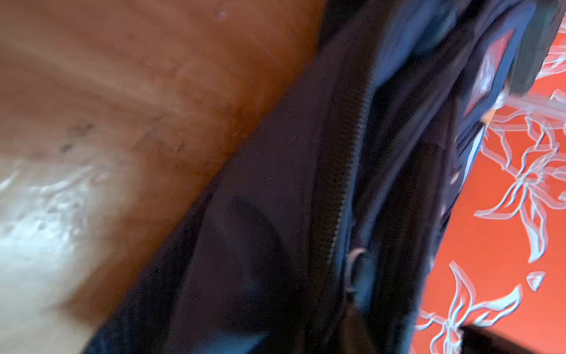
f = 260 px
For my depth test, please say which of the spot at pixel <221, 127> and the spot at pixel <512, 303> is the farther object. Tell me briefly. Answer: The spot at pixel <512, 303> is farther.
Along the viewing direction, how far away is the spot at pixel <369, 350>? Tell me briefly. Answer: Roughly 6.7 cm from the viewpoint.
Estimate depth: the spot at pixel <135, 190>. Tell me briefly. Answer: Estimated at 11.3 cm.
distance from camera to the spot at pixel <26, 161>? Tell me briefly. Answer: Looks like 8.9 cm.
